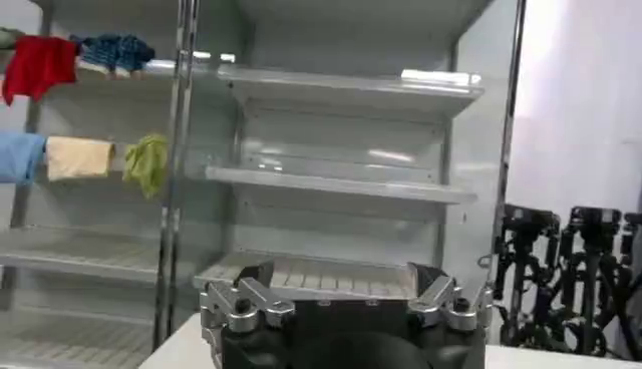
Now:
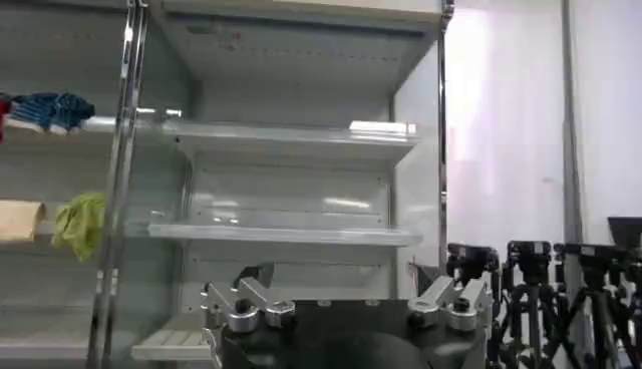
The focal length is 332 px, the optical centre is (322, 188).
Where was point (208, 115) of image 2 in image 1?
[260, 60]
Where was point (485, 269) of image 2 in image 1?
[541, 233]
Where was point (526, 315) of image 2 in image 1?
[581, 284]
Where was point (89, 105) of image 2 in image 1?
[149, 49]
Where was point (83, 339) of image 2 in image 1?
[152, 266]
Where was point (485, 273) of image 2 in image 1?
[540, 237]
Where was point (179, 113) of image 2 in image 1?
[232, 59]
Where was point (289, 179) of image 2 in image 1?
[339, 129]
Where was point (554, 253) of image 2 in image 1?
[624, 222]
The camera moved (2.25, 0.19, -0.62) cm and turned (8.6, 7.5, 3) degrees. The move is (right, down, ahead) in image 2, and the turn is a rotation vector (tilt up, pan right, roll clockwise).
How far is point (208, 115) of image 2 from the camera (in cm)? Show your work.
In image 1: (260, 60)
Lens distortion: small
Corrected for the turn = (260, 60) rotated by (-8.6, -7.5, -3) degrees = (212, 116)
Shift in x = 212 − 208 = 4 px, too small to triangulate
Estimated depth ≈ 151.0 cm
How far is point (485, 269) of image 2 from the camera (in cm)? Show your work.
In image 1: (541, 233)
Lens distortion: small
Corrected for the turn = (541, 233) rotated by (-8.6, -7.5, -3) degrees = (491, 270)
Shift in x = 491 − 485 = 6 px, too small to triangulate
Estimated depth ≈ 121.2 cm
